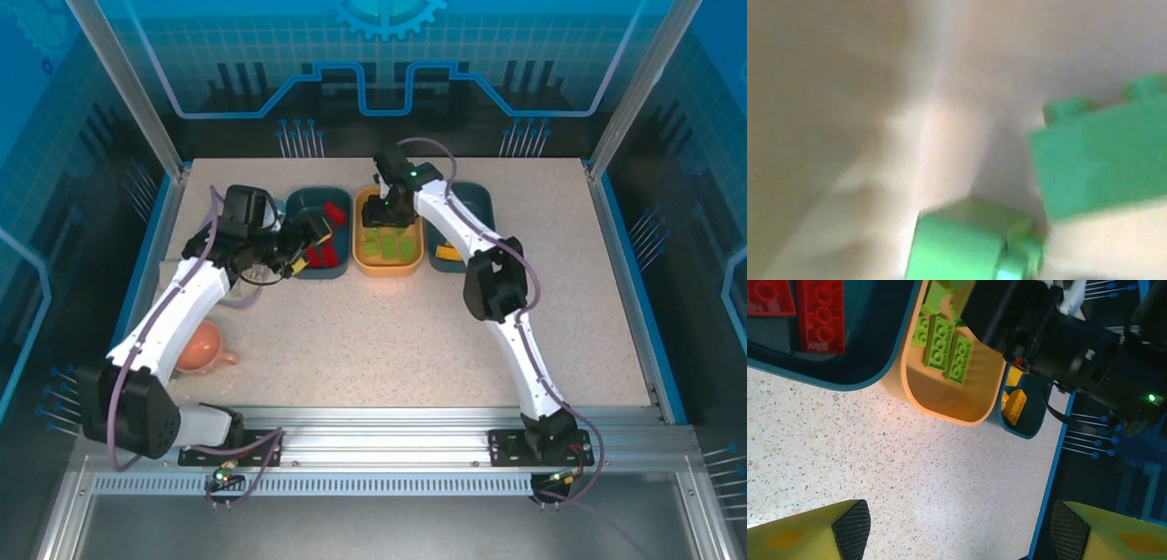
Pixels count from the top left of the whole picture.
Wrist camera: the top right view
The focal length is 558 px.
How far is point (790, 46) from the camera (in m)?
0.101
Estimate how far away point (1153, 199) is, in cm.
10.3
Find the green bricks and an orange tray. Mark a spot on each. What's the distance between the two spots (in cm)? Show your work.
Green bricks: at (1122, 151), depth ≈ 10.4 cm
Orange tray: at (825, 43), depth ≈ 10.9 cm
Gap across the image ≈ 6.1 cm
Depth gap = 10.9 - 10.4 = 0.5 cm
Distance = √(gap across the image² + depth gap²) = √(6.1² + 0.5²) = 6.1 cm
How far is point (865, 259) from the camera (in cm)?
14.7
